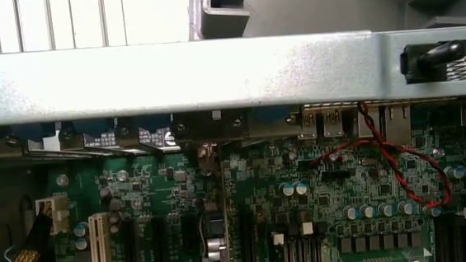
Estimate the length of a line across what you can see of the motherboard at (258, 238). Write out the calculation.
Actual size ≈ 28.5 cm
Endpoints: (54, 238), (449, 238)
Apparent size = 449 - 54 = 395 px
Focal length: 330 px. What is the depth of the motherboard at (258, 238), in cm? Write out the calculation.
Distance = focal length * actual size / apparent size = 330 * 28.5 / 395 = 23.8 cm
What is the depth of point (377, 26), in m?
0.24
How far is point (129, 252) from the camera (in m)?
0.23
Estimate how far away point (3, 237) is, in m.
0.18
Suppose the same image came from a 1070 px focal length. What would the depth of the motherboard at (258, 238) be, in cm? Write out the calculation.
Distance = focal length * actual size / apparent size = 1070 * 28.5 / 395 = 77.2 cm
